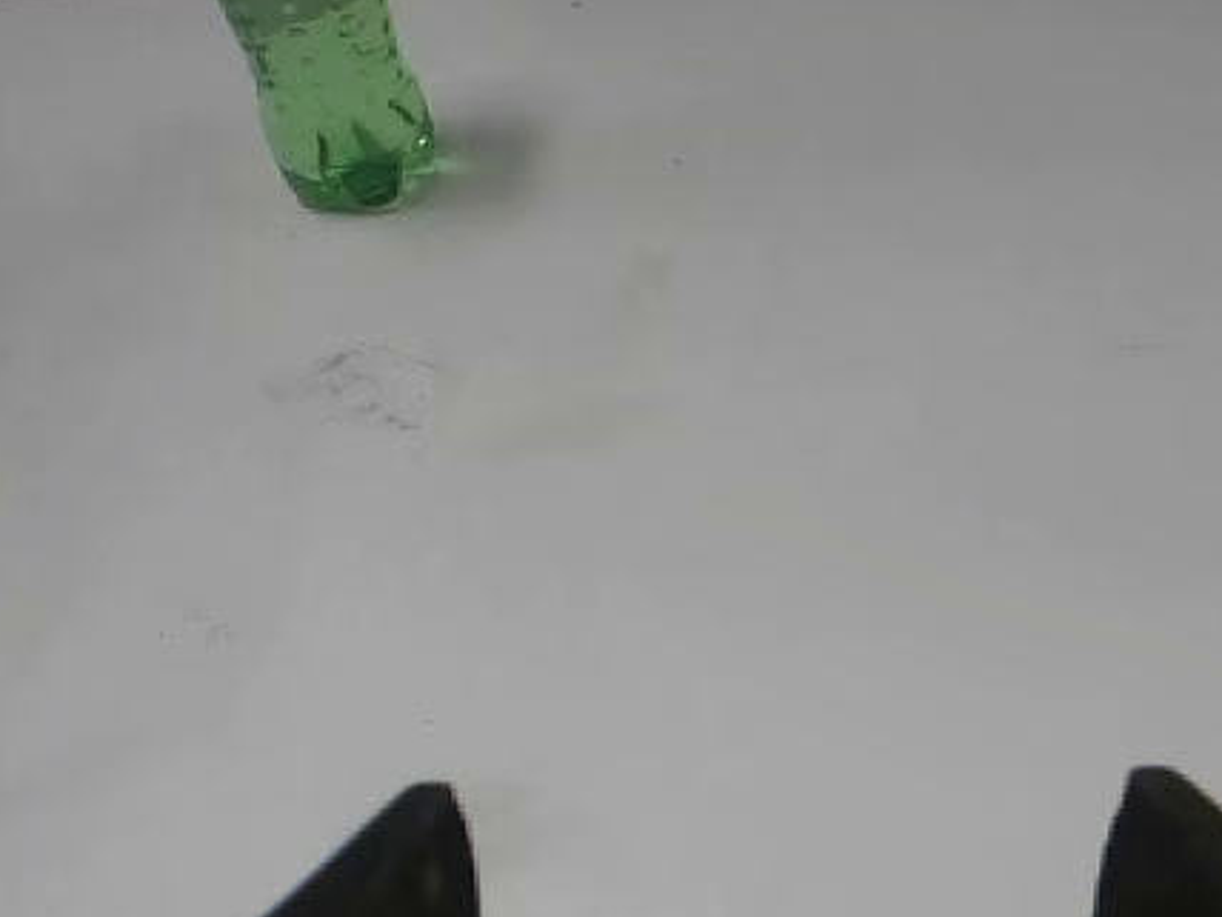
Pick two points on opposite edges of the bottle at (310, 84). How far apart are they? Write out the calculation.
Physical size ≈ 5.2 cm
Opposite edges: (260, 101), (401, 56)
Size in pixels = √((401 − 260)² + (101 − 56)²) = 148 px
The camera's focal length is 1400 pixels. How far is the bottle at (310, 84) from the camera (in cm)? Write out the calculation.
Depth = focal length × physical size ÷ size in pixels = 1400 × 5.2 ÷ 148 = 49.2 cm
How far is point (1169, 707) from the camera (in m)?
0.393
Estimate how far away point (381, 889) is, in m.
0.096
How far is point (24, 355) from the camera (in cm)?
49.0
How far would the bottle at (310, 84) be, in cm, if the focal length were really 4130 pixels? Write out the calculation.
Depth = focal length × physical size ÷ size in pixels = 4130 × 5.2 ÷ 148 = 145.1 cm
